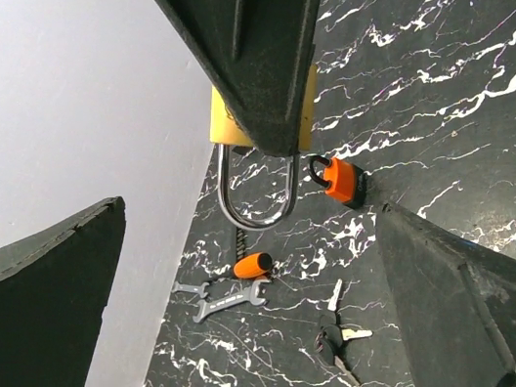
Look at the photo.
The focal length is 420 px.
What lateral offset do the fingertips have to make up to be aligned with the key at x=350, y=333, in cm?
right 8.8 cm
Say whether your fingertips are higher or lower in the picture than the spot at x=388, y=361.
higher
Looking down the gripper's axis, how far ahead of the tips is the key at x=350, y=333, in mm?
38 mm
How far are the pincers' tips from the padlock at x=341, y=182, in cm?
29.8 cm
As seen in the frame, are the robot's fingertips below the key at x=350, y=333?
no
